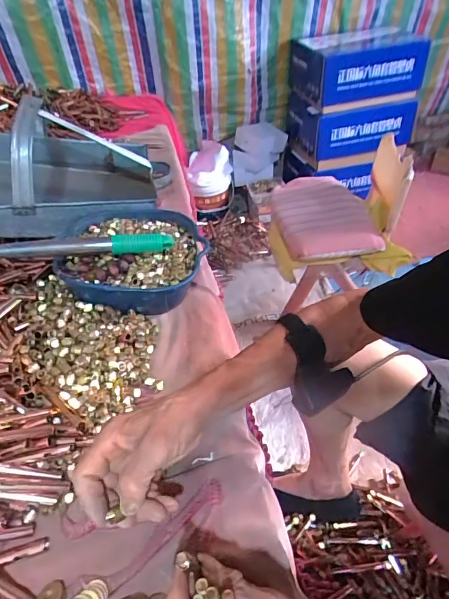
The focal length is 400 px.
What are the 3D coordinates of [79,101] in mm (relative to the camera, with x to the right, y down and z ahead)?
(-488, -664, 1356)

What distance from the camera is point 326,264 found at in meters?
1.086

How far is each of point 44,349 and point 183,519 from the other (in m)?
0.286

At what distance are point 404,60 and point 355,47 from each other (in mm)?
192

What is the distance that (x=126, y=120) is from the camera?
53.86 inches

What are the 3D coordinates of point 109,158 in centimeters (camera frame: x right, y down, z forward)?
(-27.3, -33.3, 95.7)

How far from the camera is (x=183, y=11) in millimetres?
1582

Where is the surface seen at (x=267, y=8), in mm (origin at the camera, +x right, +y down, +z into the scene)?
(164, -1112, 1547)

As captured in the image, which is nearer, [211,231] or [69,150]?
[69,150]

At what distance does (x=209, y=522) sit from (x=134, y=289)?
1.000ft

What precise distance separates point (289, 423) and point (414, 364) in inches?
20.11

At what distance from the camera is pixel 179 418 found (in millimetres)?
358

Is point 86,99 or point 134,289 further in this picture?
point 86,99

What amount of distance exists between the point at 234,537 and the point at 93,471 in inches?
6.32

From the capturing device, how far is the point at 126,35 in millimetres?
1441

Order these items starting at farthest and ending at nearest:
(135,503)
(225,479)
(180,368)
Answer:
(180,368)
(225,479)
(135,503)

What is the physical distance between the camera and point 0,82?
1343 millimetres

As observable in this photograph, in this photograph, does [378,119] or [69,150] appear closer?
[69,150]

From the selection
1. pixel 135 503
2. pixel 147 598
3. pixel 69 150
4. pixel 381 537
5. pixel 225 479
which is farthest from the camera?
pixel 69 150

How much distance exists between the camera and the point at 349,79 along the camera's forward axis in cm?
143.9

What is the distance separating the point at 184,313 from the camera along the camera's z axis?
2.063 feet

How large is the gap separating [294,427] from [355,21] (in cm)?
162.1

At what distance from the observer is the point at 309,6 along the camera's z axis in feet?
5.224
